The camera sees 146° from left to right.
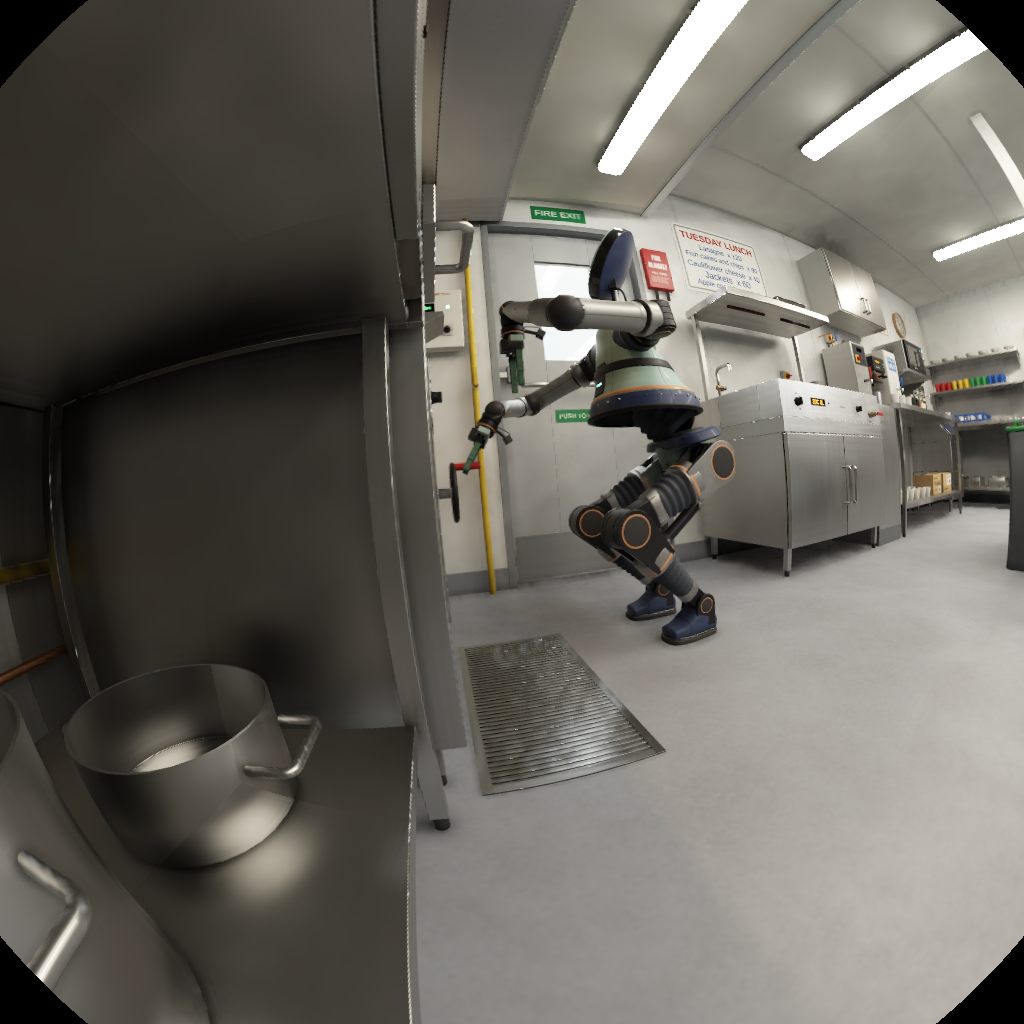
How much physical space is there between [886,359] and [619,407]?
3168 mm

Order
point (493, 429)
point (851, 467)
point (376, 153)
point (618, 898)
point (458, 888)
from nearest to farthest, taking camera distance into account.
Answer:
point (376, 153) < point (618, 898) < point (458, 888) < point (493, 429) < point (851, 467)

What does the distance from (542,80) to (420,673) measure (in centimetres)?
185.4

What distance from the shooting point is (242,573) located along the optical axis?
0.464 metres

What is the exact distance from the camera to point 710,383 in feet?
6.995

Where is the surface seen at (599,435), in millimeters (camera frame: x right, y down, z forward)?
(467, -408, 2078)

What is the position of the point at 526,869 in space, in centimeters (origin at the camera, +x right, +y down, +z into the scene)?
(1.9, 47.8, 38.6)

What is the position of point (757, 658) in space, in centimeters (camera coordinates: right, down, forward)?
(65.9, 39.3, 88.7)

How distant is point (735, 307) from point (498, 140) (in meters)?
1.483

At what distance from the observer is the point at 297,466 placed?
47.4 cm

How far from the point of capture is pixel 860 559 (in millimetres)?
1548

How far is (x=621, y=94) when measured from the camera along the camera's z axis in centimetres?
102.0

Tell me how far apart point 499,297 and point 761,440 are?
1518 mm

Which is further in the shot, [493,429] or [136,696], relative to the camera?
[493,429]

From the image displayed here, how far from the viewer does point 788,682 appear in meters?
0.731

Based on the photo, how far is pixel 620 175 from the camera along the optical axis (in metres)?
1.626

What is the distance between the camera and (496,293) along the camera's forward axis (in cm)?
194.3

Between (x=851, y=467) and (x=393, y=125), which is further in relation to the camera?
(x=851, y=467)

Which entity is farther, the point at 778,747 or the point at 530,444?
the point at 530,444

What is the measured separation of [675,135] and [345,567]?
232.9 cm

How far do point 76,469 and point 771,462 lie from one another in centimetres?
225.0

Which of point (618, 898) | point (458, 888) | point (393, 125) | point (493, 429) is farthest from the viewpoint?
point (493, 429)

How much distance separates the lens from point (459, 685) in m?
0.979
